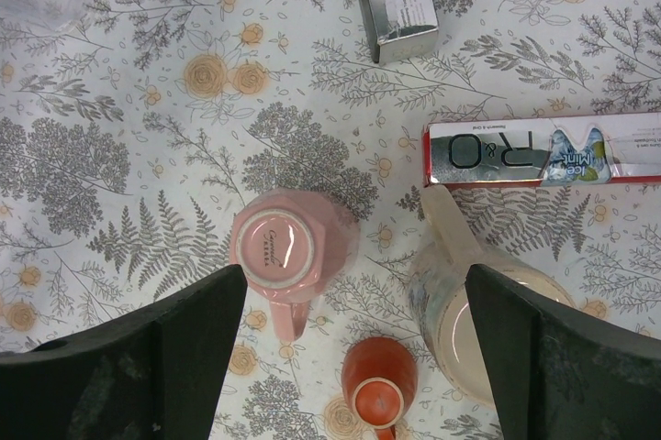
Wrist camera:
> If you swept your eyes up from the bottom edge of the picture, which of the pink mug at (295,231) or the orange mug at (378,364) would you come to first?
a. the orange mug b. the pink mug
a. the orange mug
> Which is safer from a crop that removes the bottom part of the photo, the orange mug at (378,364) or the pink mug at (295,231)?
a. the orange mug b. the pink mug
b. the pink mug
> After mirroring the image left-to-right, is the toothpaste box at (611,148) on the right or left side?
a. right b. left
b. left
